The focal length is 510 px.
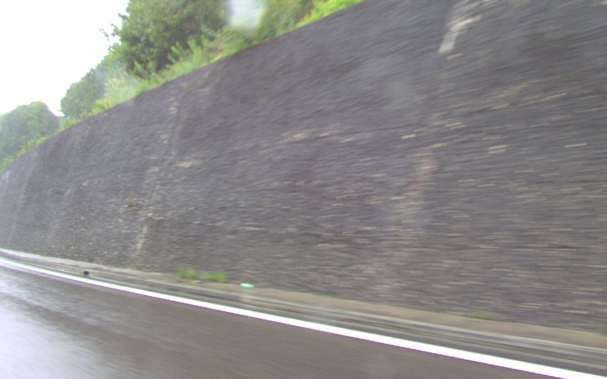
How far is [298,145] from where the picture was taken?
11.4 meters

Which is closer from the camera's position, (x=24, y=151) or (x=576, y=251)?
(x=576, y=251)

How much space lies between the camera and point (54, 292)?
11.7 meters

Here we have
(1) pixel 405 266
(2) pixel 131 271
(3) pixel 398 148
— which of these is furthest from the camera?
(2) pixel 131 271

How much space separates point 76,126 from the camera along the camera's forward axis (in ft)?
86.6

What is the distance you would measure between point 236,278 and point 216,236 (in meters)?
1.63

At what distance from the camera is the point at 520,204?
6933 mm

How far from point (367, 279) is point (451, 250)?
66.4 inches

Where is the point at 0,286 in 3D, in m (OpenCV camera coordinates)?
(-7.27, 2.32, 13.24)

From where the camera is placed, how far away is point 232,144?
13603 millimetres

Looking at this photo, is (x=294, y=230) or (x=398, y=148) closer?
(x=398, y=148)

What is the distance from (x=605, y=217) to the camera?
6022 millimetres

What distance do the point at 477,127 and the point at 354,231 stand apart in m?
2.80

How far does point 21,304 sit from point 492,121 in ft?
29.7

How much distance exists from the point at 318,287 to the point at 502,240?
3.65 m

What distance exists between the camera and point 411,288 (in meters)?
7.81

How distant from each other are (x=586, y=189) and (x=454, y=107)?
266 centimetres

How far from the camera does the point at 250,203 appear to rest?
11.9 m

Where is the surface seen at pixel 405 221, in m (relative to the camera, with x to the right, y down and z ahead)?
(1.71, 0.53, 8.36)

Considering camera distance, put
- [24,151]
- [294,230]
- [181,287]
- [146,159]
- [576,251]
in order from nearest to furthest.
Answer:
[576,251]
[294,230]
[181,287]
[146,159]
[24,151]

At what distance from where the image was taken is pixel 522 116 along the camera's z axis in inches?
289

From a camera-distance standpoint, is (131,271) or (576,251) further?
(131,271)

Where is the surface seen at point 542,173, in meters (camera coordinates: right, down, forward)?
(3.34, -0.23, 6.81)
